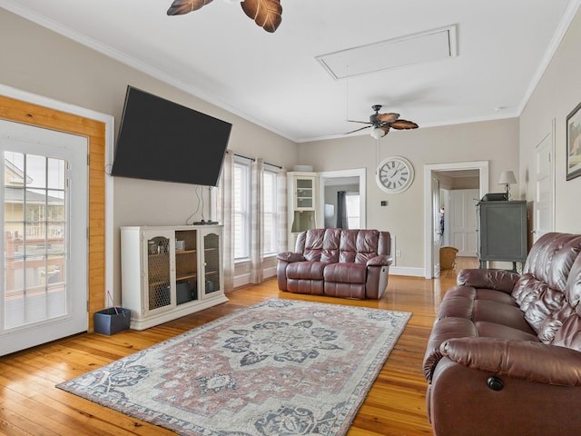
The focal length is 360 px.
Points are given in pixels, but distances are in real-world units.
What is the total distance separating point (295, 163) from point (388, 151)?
195cm

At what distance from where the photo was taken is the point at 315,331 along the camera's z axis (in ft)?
11.4

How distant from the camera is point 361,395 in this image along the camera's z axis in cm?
221

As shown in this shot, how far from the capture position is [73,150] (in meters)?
3.34

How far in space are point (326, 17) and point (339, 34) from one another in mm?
306

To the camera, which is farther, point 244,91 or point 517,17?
point 244,91

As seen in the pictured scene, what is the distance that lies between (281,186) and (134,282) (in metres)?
3.81

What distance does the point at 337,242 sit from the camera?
5.57 metres

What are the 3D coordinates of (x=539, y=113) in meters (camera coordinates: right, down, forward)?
(2.96, -1.25, 4.24)

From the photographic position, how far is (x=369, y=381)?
2410 millimetres

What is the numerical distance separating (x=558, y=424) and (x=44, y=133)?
12.8ft

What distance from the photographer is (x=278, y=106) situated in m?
5.48

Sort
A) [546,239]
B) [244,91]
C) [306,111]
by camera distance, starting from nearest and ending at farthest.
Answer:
[546,239], [244,91], [306,111]

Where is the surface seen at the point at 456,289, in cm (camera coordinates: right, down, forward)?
(142, 61, 306)

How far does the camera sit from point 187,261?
4.32 meters

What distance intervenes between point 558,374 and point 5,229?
11.8 feet

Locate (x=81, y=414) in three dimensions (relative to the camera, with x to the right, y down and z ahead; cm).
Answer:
(-118, 111, 202)

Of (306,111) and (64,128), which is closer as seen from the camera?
(64,128)

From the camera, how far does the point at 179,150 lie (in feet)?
13.7

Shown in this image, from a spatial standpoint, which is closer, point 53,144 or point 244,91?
point 53,144

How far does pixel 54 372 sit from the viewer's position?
258 centimetres

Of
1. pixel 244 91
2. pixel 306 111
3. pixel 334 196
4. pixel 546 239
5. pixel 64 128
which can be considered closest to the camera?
pixel 546 239

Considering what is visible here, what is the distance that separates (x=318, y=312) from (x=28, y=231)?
9.61 ft
